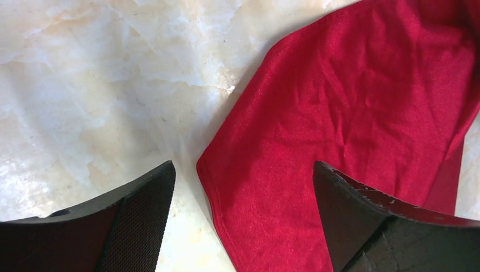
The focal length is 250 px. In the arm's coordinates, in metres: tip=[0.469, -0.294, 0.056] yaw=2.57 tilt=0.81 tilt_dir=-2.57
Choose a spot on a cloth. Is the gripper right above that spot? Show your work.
Cloth: pixel (359, 100)
Going straight down, the gripper lands at: (227, 157)
Offset right in the image: about 0.124 m
Offset up in the image: about 0.040 m
Image right, in the arm's axes = (cos(yaw), sin(yaw)) = (cos(2.57), sin(2.57)) = (-0.841, 0.541)
Image up, in the arm's axes = (-sin(yaw), cos(yaw)) = (-0.541, -0.841)
Move = offset right * image right + offset up * image up = 0.124 * (-0.841, 0.541) + 0.040 * (-0.541, -0.841) = (-0.126, 0.033) m
New position = tip + move = (0.469, -0.294) + (-0.126, 0.033) = (0.343, -0.261) m
Length of the move = sqrt((-0.126)^2 + 0.033^2) = 0.130 m
Lined up (within 0.02 m)? 0.130 >= 0.02, so no
